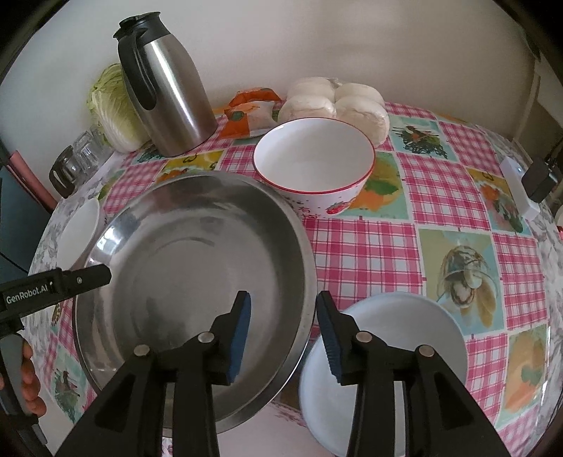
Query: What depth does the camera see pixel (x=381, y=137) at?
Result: I'd say 24 cm.
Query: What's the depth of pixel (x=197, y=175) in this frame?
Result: About 20 cm from the camera.
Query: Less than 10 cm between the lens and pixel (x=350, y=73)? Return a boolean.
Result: false
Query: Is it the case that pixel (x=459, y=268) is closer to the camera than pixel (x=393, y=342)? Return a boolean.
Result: false
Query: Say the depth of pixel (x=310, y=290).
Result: 13 cm, roughly.
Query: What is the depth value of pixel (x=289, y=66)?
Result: Approximately 33 cm.
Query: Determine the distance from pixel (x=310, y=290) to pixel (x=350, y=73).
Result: 44 cm
